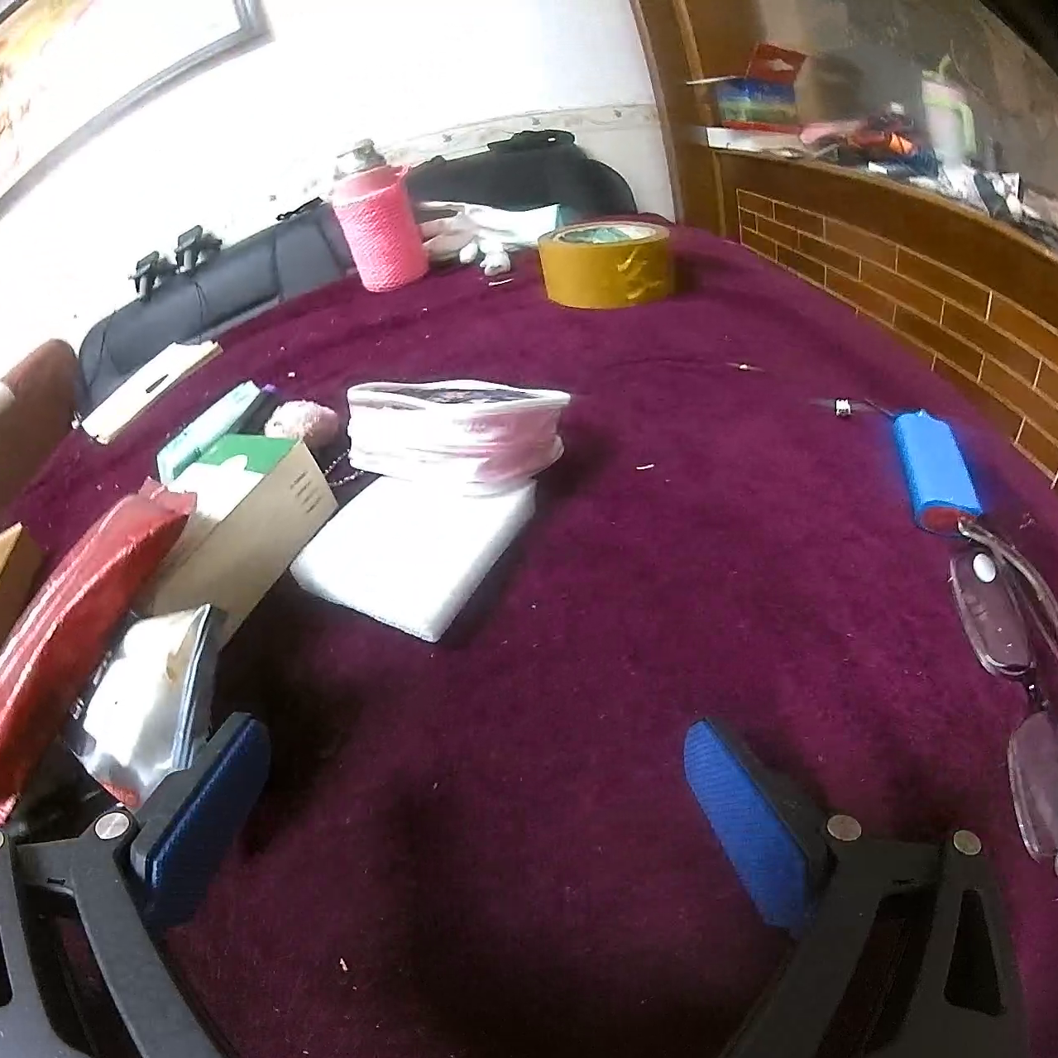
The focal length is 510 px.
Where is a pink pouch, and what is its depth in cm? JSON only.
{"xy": [457, 435], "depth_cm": 18.8}
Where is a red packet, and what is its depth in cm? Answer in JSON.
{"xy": [64, 629], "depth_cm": 12.8}
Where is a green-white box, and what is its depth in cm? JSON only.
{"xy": [246, 497], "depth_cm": 19.6}
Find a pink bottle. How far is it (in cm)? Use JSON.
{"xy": [379, 232], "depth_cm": 45.3}
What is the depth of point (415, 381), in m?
0.32
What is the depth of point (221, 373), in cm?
47.9
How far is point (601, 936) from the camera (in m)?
0.10
